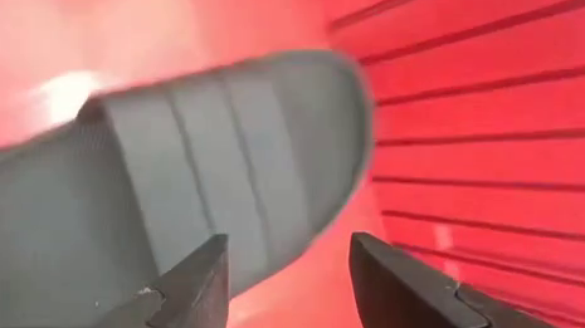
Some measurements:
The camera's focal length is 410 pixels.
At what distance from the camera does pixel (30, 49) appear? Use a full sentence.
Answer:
Pixel (30, 49) sits 0.209 m from the camera.
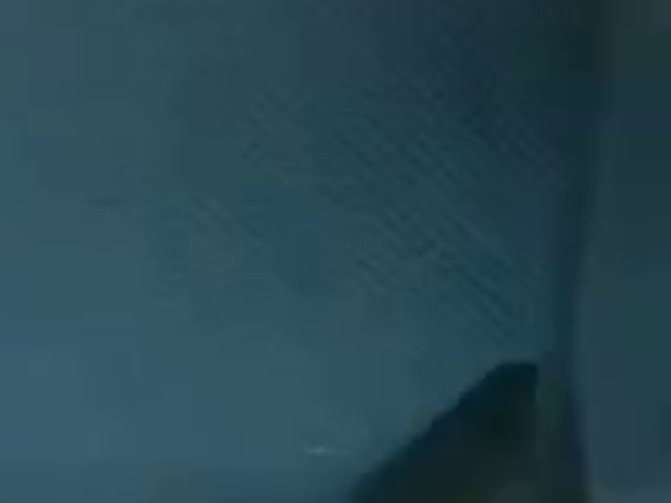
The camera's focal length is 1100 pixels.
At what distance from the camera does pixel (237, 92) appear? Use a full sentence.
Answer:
Pixel (237, 92) sits 0.117 m from the camera.
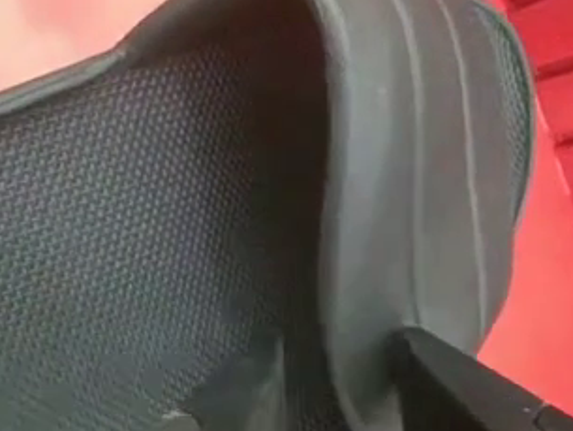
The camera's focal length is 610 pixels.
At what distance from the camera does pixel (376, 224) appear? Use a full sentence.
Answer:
Pixel (376, 224) sits 0.096 m from the camera.
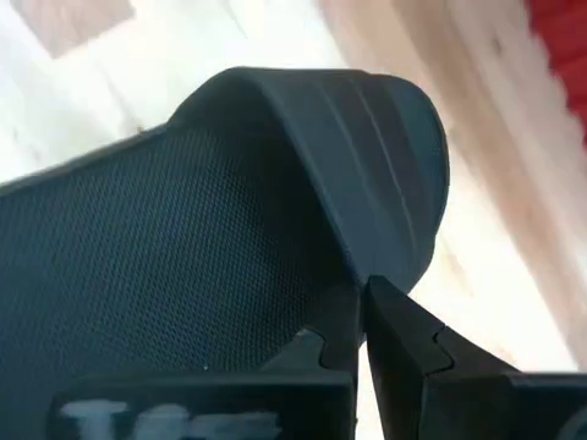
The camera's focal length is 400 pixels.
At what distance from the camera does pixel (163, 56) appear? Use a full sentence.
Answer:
Pixel (163, 56) sits 0.217 m from the camera.
